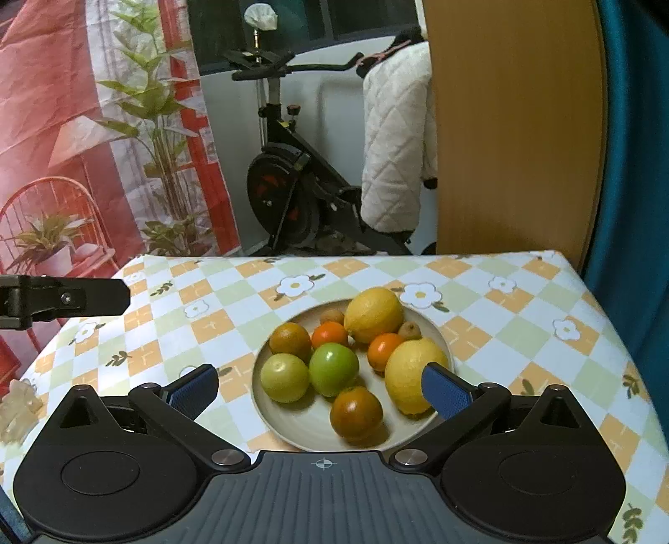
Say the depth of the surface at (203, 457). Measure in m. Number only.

0.055

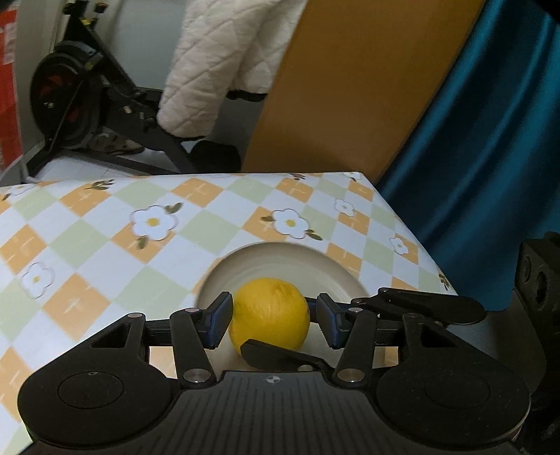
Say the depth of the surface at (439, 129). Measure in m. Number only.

0.441

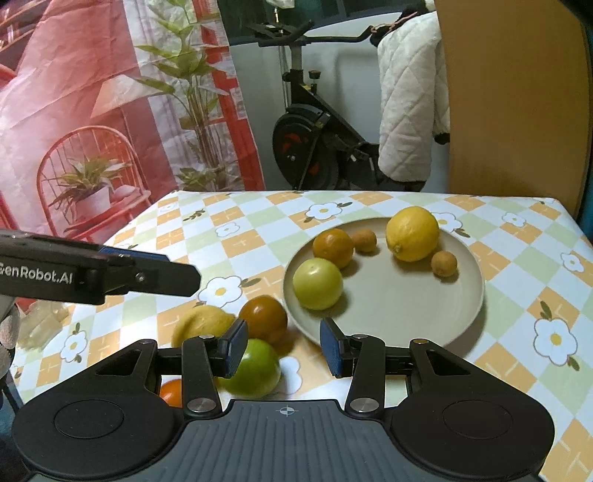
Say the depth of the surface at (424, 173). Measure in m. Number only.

0.713

